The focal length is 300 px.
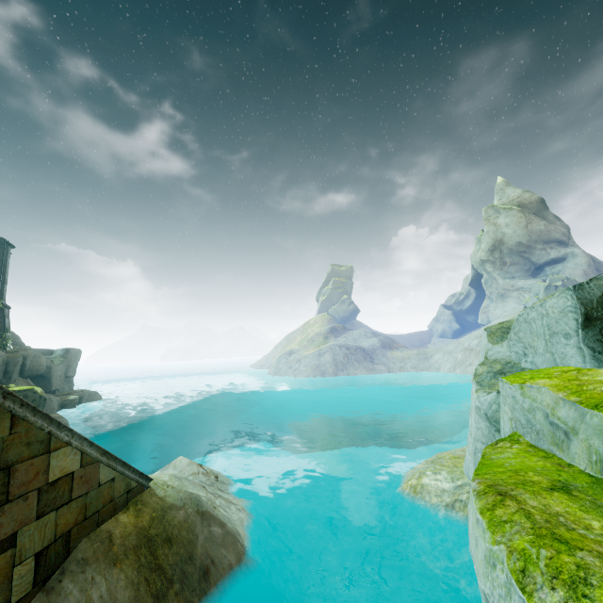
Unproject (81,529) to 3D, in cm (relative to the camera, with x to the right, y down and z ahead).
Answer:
(-319, 331, 437)

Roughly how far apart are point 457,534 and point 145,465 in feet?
110

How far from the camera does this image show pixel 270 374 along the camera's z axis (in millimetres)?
49812

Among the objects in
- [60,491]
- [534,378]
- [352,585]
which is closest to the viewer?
[60,491]

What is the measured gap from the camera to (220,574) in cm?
524

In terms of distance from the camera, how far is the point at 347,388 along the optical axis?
3791 cm

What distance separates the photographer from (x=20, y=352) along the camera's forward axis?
25.2 metres

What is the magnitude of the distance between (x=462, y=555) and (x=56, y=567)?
7.09 meters

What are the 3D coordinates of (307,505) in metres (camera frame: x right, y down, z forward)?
(0.17, 5.60, 8.28)

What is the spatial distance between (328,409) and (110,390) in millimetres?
67651

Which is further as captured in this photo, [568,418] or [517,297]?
[517,297]

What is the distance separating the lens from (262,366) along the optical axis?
69125 millimetres

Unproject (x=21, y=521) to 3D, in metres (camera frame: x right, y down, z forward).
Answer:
(-3.34, 2.62, 3.59)

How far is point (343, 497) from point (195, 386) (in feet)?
228

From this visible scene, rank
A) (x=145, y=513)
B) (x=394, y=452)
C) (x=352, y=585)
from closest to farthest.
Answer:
(x=145, y=513) < (x=352, y=585) < (x=394, y=452)

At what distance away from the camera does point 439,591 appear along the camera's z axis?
18.0ft

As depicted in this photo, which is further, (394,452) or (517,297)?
(517,297)

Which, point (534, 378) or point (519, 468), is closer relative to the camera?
point (519, 468)

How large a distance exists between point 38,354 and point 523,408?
34.8m

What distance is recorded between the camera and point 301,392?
38719 mm

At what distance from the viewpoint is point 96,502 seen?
15.3 ft

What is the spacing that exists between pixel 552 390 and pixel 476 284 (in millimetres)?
67514

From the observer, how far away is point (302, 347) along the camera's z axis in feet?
172
